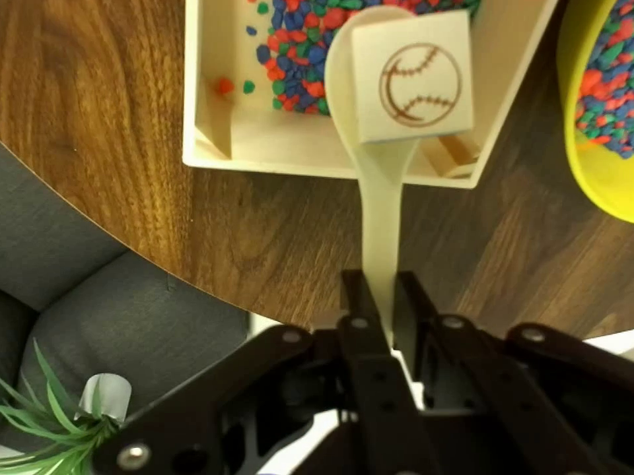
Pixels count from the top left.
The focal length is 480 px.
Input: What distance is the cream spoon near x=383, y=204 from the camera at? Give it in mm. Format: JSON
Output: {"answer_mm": 153}
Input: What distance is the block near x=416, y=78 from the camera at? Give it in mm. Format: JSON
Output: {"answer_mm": 123}
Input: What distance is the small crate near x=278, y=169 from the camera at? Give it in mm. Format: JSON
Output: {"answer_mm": 206}
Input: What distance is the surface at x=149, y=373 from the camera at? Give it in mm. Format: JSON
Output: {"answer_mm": 1097}
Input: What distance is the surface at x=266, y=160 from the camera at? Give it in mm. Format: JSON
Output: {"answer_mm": 206}
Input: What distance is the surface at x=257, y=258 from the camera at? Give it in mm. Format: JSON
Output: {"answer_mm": 319}
